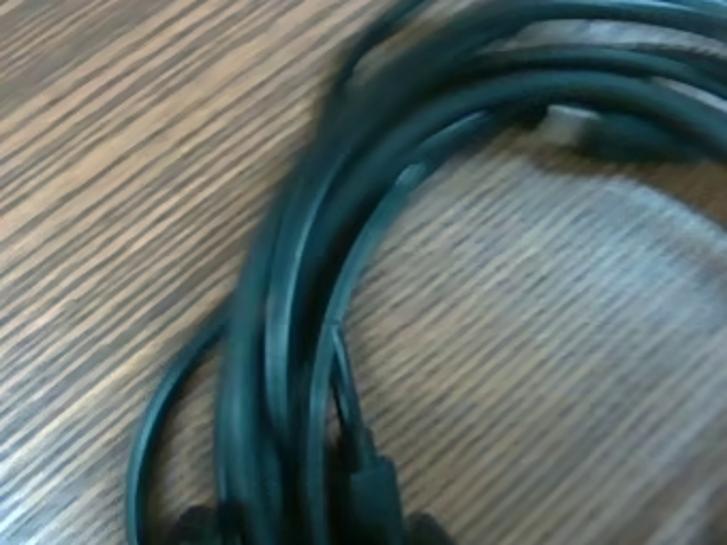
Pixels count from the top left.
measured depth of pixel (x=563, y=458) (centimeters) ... 11.5
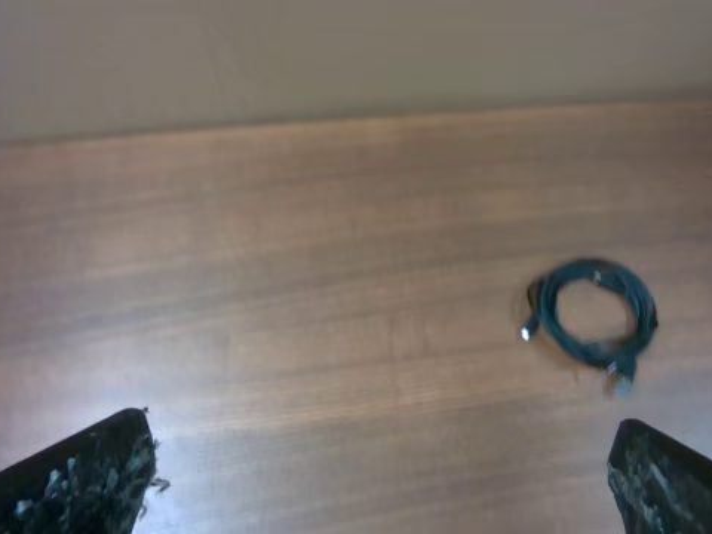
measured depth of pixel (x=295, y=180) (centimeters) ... 59.2
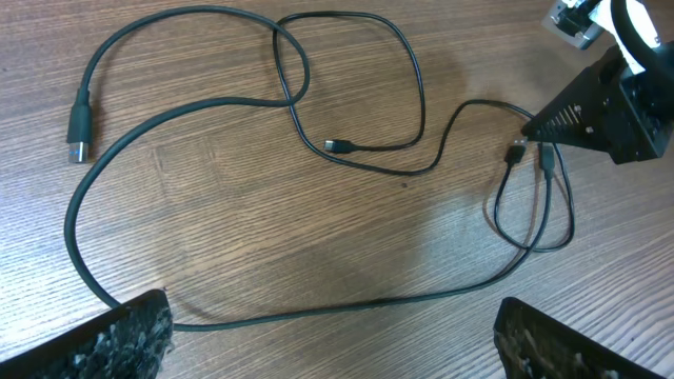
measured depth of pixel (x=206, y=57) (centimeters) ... 26.5
